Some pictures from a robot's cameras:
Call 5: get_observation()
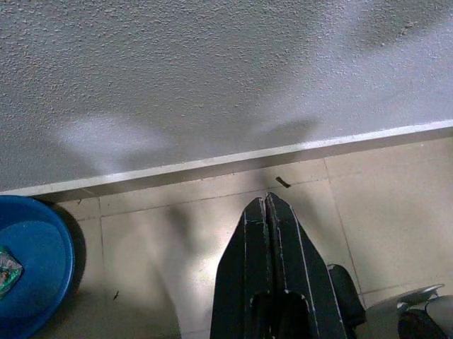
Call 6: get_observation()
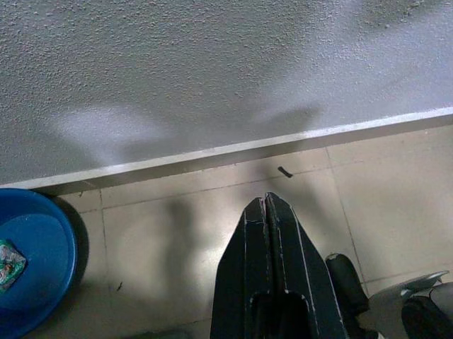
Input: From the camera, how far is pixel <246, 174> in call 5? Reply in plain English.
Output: 75.4 centimeters from the camera.
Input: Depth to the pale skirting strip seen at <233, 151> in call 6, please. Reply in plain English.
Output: Roughly 63.2 centimeters.
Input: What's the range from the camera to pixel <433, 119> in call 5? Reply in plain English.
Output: Maybe 66.6 centimeters.
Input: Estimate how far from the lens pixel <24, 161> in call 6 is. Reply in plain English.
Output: It's about 50.1 centimeters away.
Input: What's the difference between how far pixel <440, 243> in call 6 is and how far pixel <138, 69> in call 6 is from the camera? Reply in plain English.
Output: 40.7 centimeters more distance.
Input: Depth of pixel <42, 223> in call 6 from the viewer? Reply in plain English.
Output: 66.5 centimeters, roughly.
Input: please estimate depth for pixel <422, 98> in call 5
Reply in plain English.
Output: Somewhere near 52.3 centimeters.
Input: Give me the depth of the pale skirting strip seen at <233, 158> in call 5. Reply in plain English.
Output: The depth is 63.5 centimeters.
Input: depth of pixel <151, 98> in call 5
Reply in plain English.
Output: 35.7 centimeters or so.
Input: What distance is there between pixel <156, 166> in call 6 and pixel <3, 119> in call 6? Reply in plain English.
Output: It's about 30.7 centimeters.
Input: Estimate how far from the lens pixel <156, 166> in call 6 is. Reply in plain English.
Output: Around 63.1 centimeters.
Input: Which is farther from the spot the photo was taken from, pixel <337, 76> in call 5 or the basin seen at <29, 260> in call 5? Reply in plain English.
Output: It would be the basin seen at <29, 260> in call 5.
